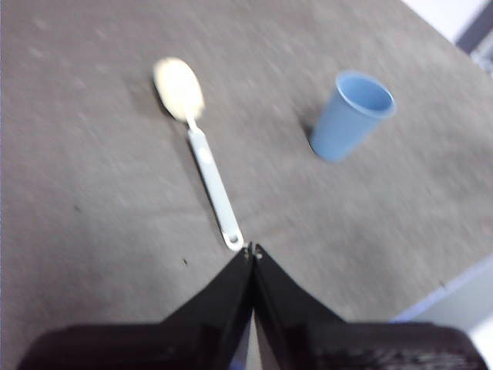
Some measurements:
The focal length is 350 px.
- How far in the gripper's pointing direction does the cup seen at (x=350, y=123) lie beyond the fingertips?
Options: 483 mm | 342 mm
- 342 mm
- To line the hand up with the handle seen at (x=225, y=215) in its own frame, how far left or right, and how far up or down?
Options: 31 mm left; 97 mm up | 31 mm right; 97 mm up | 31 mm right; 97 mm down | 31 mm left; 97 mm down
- 31 mm left; 97 mm down
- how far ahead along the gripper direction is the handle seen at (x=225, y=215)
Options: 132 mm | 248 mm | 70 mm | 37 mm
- 248 mm
